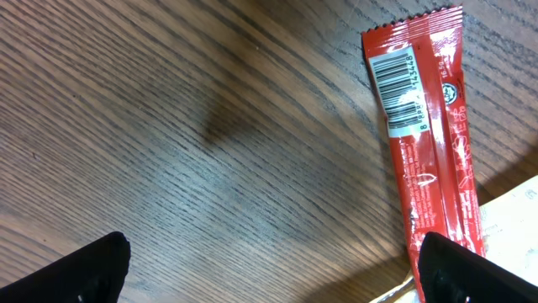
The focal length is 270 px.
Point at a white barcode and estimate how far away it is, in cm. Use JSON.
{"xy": [395, 70], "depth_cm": 10.3}
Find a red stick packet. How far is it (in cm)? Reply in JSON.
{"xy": [414, 47], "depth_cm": 10.0}
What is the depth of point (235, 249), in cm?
14.9
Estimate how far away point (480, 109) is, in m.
0.110
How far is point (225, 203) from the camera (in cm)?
13.8
